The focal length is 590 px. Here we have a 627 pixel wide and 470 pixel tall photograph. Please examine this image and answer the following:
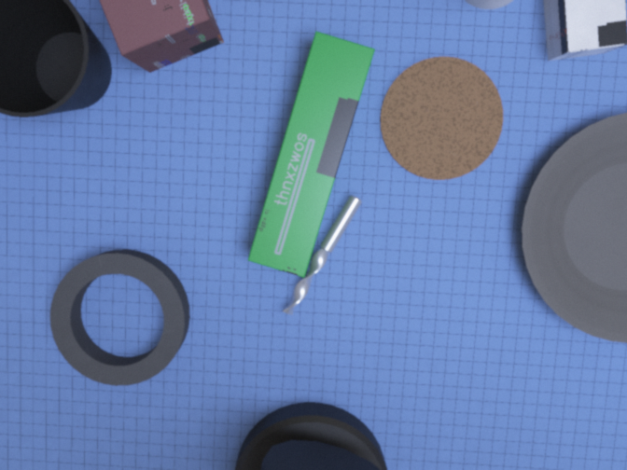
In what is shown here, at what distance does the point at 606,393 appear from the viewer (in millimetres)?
507

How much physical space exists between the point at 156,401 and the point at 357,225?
0.748 ft

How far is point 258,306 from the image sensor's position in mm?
493

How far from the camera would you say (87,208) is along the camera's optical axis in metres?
0.480

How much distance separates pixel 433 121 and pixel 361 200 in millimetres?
83

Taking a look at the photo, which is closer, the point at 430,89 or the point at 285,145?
the point at 285,145

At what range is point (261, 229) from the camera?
447 mm

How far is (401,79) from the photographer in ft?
1.540

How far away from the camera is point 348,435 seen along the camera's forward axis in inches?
18.52

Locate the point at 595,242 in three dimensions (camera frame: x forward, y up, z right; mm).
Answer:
(488, -6, 226)

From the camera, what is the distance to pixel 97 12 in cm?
46.2

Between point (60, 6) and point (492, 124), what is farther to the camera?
point (492, 124)

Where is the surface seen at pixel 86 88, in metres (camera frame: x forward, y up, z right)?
(0.403, 0.102, -0.158)

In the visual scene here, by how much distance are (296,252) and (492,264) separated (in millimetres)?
165

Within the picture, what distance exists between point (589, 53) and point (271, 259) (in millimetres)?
288

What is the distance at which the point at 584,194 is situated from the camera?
1.584 ft
